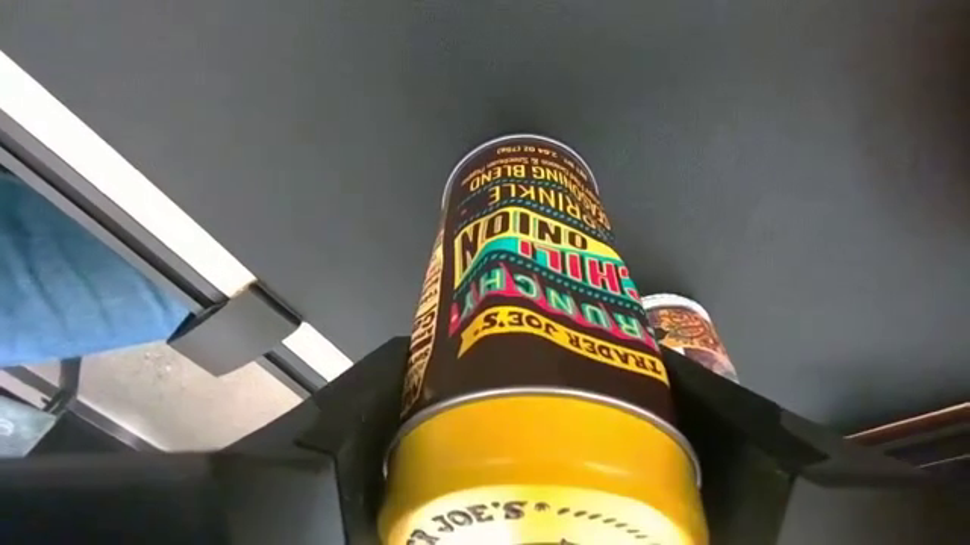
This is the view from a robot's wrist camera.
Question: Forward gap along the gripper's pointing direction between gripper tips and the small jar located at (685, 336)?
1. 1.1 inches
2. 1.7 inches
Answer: 2

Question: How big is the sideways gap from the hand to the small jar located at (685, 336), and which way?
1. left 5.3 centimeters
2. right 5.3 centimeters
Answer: 2

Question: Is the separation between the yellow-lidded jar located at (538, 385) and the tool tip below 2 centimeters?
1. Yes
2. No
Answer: 2

